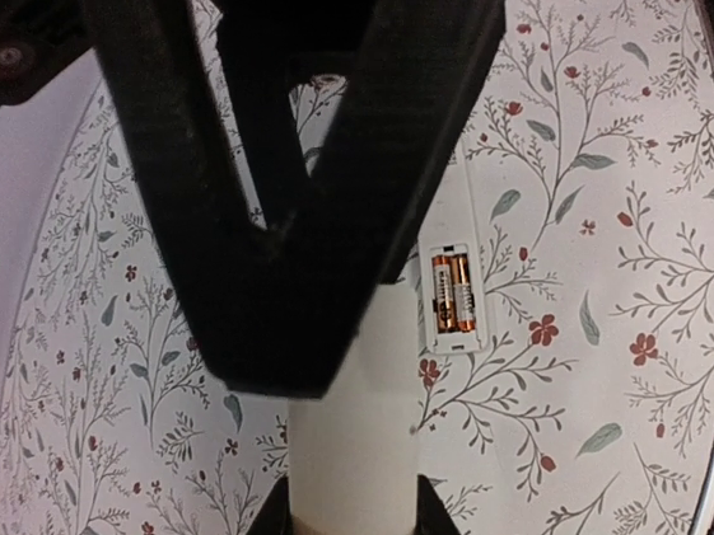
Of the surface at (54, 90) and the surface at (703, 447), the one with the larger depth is the surface at (54, 90).
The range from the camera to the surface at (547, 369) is 0.230 meters.
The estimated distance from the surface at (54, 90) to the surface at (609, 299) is 0.681 meters.
